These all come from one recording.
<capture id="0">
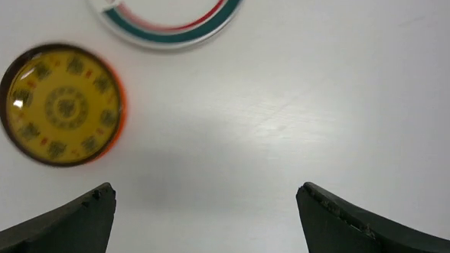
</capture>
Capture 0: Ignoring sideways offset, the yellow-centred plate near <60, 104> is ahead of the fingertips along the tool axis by 0.211 meters.
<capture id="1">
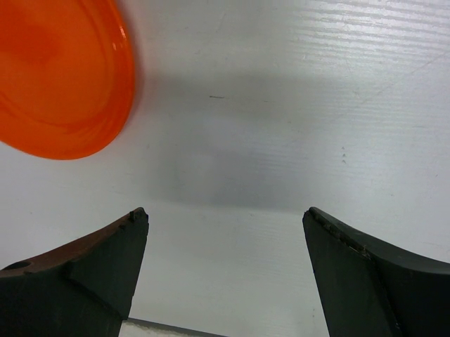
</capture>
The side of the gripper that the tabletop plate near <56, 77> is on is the left.
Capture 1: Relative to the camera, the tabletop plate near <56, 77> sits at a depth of 0.191 meters.
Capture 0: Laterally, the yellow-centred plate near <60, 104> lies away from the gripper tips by 0.185 meters to the left.
